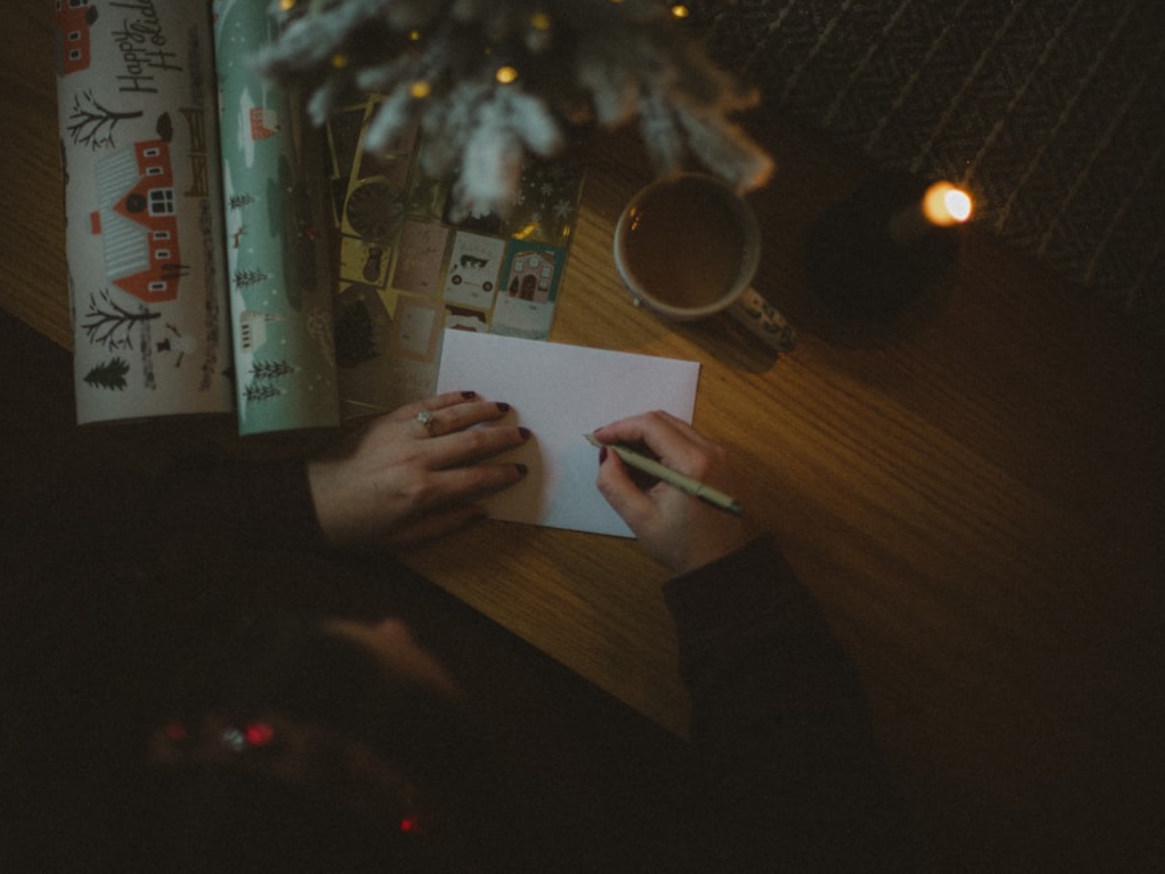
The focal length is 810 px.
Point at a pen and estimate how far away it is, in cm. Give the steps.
Position in the image: (670, 476)
Edges: (587, 435), (742, 511)
Span in the image = √((742 − 587)² + (511 − 435)²) = 173 px
Real span ≈ 10.8 cm
Depth = focal length × real span / span in the image = 810 × 10.8 / 173 = 50.6 cm
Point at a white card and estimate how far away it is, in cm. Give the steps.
Position in the image: (563, 417)
Edges: (440, 363), (690, 419)
Span in the image = √((690 − 440)² + (419 − 363)²) = 256 px
Real span ≈ 17.6 cm
Depth = focal length × real span / span in the image = 810 × 17.6 / 256 = 55.7 cm
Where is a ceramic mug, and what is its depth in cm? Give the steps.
Position in the image: (696, 254)
Edges: (635, 196), (791, 347)
Span in the image = √((791 − 635)² + (347 − 196)²) = 217 px
Real span ≈ 14.0 cm
Depth = focal length × real span / span in the image = 810 × 14.0 / 217 = 52.3 cm
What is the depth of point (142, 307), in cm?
46.2
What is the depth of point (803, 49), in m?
0.54
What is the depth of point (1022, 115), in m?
0.54
